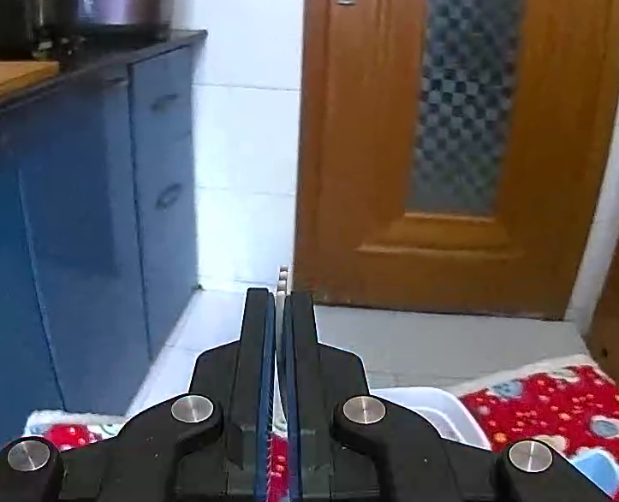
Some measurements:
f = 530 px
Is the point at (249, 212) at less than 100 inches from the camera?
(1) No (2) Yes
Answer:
2
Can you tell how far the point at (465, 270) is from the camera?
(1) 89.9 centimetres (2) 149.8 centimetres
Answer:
2
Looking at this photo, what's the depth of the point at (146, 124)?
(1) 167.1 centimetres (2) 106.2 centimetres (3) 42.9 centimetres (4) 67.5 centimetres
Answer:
2
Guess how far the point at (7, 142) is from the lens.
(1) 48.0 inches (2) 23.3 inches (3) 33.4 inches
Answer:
2
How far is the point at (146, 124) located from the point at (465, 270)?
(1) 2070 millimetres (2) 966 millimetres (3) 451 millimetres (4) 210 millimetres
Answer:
2
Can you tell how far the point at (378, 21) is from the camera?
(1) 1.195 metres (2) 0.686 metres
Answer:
1
